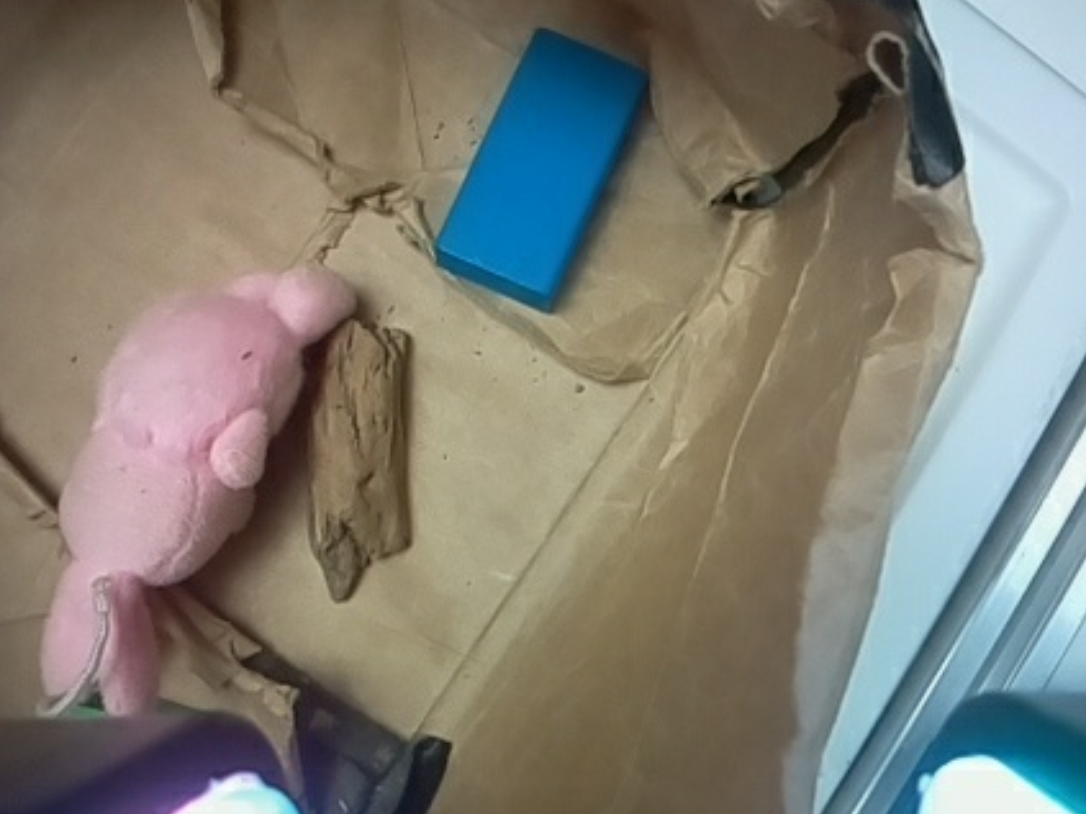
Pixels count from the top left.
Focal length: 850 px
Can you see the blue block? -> Yes.
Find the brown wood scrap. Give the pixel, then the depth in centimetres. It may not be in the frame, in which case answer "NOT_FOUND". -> (360, 455), 19.5cm
